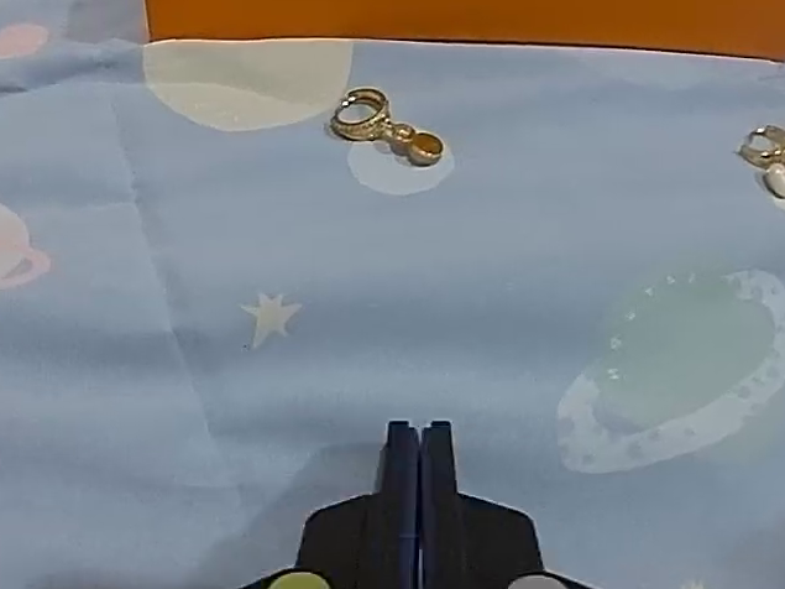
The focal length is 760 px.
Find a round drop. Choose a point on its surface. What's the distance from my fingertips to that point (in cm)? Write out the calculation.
Where the fingertips would meet: pixel (417, 442), depth ≈ 13.1 cm
Round drop: pixel (386, 129), depth ≈ 18.2 cm
Forward = object depth − fingertip depth = 18.2 − 13.1 = 5.1 cm
Right of the fingertips ≈ -0.8 cm
Down from the fingertips ≈ -6.2 cm
Distance = √(forward² + right² + down²) = √(5.1² + (-0.8)² + (-6.2)²) = 8.1 cm
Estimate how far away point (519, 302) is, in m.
0.155
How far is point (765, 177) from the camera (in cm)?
19.0
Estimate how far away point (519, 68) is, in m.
0.206
